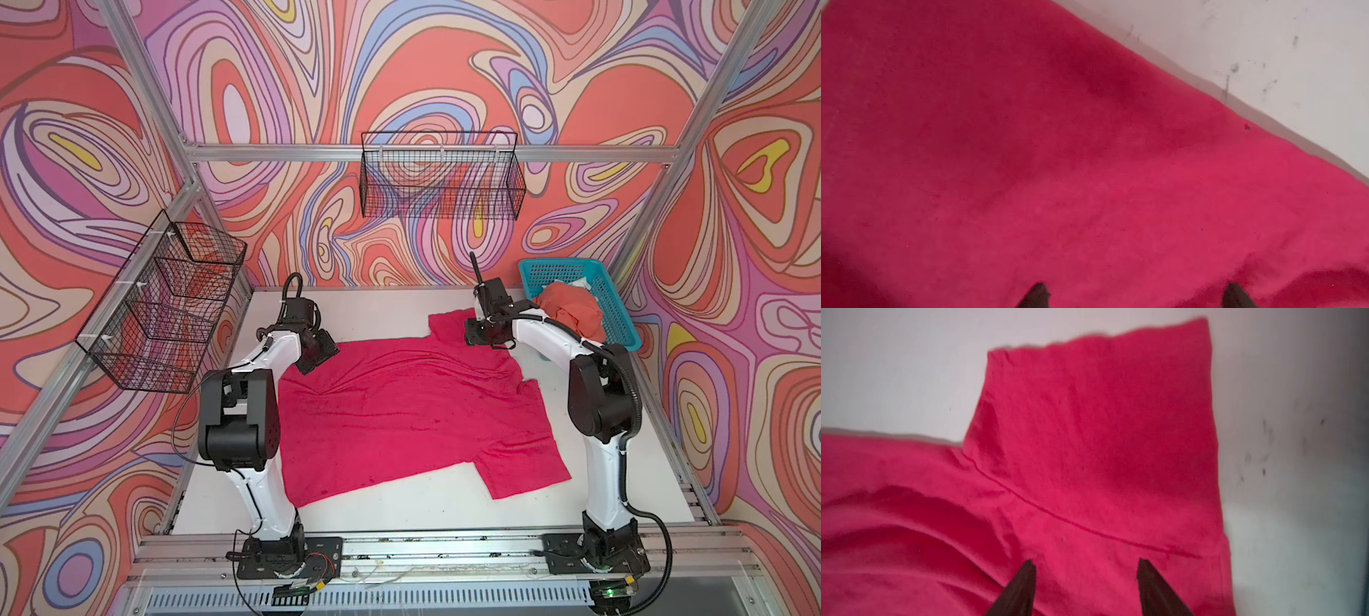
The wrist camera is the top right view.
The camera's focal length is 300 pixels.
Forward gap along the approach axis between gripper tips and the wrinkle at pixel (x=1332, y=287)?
About 7.2 centimeters.
